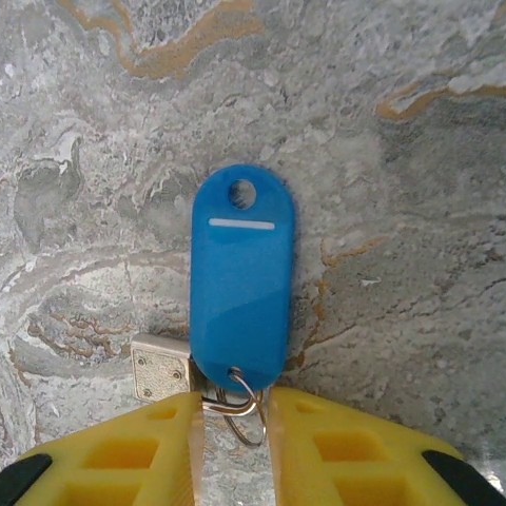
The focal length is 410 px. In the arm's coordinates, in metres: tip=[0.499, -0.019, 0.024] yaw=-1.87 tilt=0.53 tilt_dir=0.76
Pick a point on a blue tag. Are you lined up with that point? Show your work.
Blue tag: pixel (241, 247)
Where the gripper would land: (239, 406)
Offset right in the image ≈ 0.003 m
Offset up in the image ≈ 0.038 m
Image right, in the arm's axes = (cos(yaw), sin(yaw)) = (cos(-1.87), sin(-1.87)) = (-0.295, -0.956)
Image up, in the arm's axes = (-sin(yaw), cos(yaw)) = (0.956, -0.295)
Move = offset right × image right + offset up × image up = 0.003 × (-0.295, -0.956) + 0.038 × (0.956, -0.295) = (0.035, -0.014) m
New position = tip + move = (0.499, -0.019) + (0.035, -0.014) = (0.534, -0.033) m
Distance to move = √(0.035² + (-0.014)²) = 0.038 m
Lined up (within 0.02 m)? 0.038 ≥ 0.02, so no
